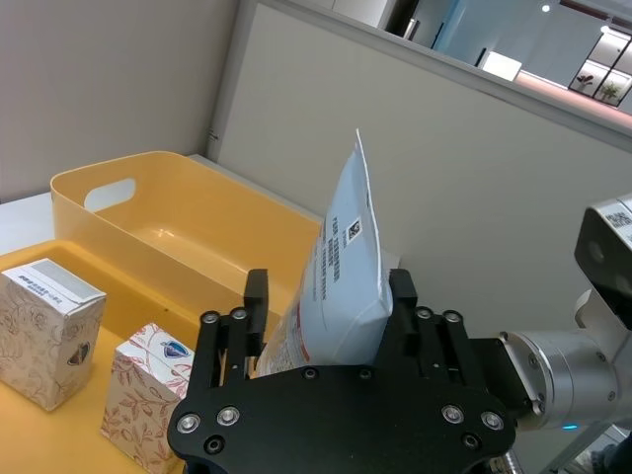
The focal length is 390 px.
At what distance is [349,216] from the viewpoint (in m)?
0.15

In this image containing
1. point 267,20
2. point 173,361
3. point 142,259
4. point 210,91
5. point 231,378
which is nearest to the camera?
point 231,378

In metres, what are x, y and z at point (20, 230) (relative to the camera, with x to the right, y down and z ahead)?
(-0.353, -0.009, 0.460)

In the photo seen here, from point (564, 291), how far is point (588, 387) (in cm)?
54.0

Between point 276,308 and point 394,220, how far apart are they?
33.8 cm

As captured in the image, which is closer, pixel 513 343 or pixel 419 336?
pixel 419 336

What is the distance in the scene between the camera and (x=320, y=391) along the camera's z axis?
121 mm

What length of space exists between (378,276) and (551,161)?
1.995ft

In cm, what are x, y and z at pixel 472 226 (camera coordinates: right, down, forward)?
(27.8, -2.1, 68.6)

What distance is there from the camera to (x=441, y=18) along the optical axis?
2.61 meters

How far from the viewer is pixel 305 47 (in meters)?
0.70

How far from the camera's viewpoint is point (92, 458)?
282mm

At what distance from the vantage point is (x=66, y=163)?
0.56m

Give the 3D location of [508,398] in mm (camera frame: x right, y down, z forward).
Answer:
(101, 84, 202)

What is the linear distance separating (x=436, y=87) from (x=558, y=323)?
46.4cm

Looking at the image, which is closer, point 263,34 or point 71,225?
point 71,225

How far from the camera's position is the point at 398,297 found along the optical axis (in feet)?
0.52

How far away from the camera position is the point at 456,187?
0.68 meters

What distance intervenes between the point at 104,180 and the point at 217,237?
156 mm

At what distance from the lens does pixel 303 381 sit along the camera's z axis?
124 millimetres

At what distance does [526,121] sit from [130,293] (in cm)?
60.4

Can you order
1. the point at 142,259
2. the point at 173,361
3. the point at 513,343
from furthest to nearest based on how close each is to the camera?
the point at 142,259
the point at 173,361
the point at 513,343

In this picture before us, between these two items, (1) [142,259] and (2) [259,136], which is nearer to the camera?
(1) [142,259]
